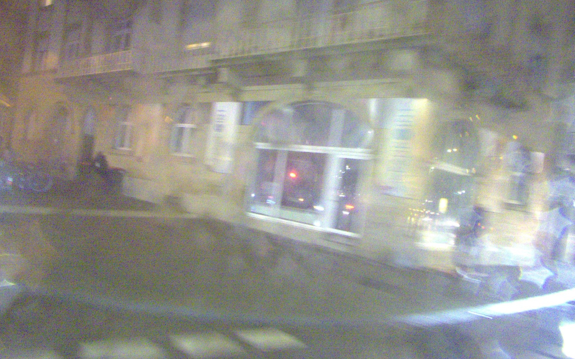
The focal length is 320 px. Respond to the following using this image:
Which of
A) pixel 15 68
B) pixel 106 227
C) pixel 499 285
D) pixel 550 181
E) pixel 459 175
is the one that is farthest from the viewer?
pixel 15 68

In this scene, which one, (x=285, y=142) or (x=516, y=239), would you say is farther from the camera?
(x=516, y=239)

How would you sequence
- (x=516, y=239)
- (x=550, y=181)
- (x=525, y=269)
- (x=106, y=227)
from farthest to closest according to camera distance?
1. (x=550, y=181)
2. (x=516, y=239)
3. (x=525, y=269)
4. (x=106, y=227)

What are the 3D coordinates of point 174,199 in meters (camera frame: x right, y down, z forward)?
(-4.09, 0.69, 11.53)

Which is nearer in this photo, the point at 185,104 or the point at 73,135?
the point at 185,104

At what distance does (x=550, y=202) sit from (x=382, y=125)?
885cm

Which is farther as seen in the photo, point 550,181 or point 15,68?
point 15,68

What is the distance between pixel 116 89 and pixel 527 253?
17.1m

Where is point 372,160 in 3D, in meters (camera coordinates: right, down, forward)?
(2.04, -0.43, 7.78)

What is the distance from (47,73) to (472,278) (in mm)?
21503

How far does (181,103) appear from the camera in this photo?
1179cm

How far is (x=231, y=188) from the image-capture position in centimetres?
1003

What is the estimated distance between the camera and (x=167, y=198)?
459 inches

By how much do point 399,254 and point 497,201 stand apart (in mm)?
4572

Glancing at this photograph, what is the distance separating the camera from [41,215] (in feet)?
23.4

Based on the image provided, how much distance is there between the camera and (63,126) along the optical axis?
702 inches

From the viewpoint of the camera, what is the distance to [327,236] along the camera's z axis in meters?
8.40

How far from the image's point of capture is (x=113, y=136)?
1377cm

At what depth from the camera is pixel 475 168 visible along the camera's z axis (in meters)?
9.25

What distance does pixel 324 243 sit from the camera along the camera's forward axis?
8228 mm

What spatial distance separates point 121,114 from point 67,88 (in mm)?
3403

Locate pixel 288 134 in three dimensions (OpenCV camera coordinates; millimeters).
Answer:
(31, -1253, 9427)

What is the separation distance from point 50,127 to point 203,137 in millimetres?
11755
